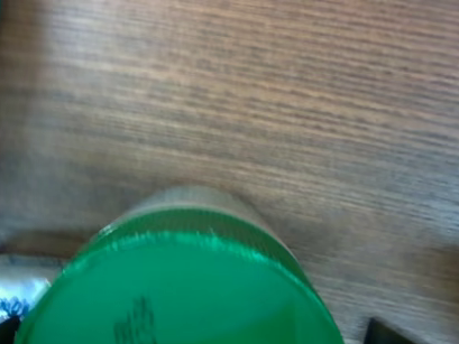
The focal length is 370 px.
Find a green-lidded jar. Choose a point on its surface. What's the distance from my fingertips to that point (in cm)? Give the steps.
Where the fingertips would meet: pixel (191, 334), depth ≈ 9.5 cm
Green-lidded jar: pixel (175, 303), depth ≈ 6.5 cm
Forward = object depth - fingertip depth = 6.5 - 9.5 = -3.0 cm
Right of the fingertips ≈ -0.3 cm
Down from the fingertips ≈ -1.6 cm
Straight-line distance = √(forward² + right² + down²) = √((-3.0)² + (-0.3)² + (-1.6)²) = 3.4 cm
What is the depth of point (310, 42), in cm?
13.8
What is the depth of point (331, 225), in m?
0.15
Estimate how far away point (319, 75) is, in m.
0.14
